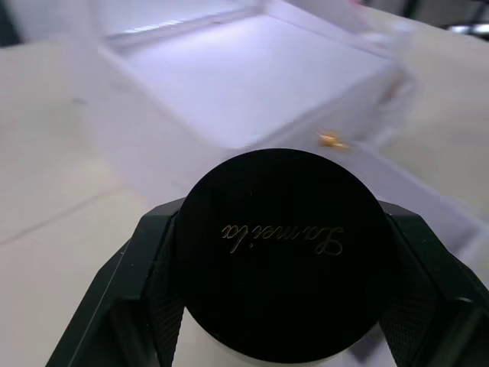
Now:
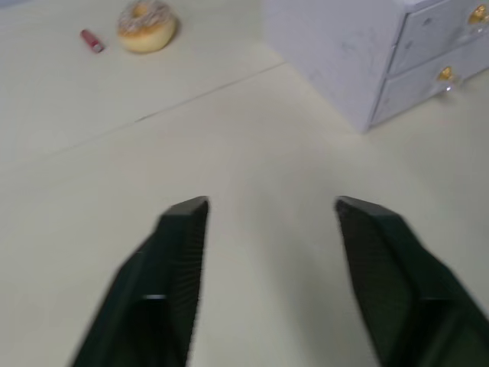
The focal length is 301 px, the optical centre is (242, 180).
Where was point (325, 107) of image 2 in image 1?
hidden
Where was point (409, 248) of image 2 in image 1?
on the gripper
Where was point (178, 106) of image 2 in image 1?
out of view
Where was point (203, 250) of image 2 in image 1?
on the gripper
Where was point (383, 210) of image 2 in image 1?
on the gripper
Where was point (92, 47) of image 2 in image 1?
out of view
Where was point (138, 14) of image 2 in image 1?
out of view
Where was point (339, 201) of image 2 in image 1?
on the gripper
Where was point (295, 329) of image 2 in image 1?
out of view
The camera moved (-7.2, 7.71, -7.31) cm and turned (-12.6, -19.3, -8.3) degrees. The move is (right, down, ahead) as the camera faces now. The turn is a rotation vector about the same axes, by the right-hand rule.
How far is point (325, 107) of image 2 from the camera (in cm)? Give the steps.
Same point in image 1: hidden, so can't triangulate
Estimated depth ~ 32.4 cm
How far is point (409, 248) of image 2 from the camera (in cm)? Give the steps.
Same point in image 1: it moves with the camera, so can't triangulate
Estimated depth ~ 6.4 cm
